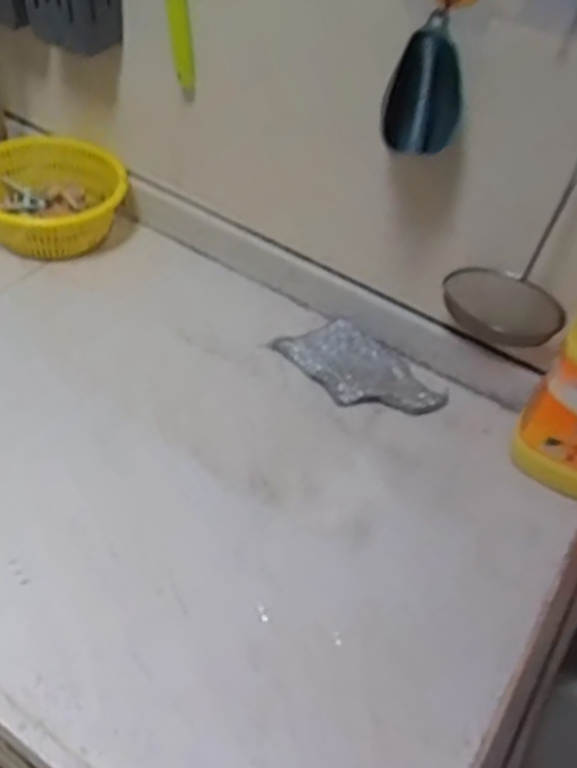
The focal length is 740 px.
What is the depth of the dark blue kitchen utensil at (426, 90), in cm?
61.4
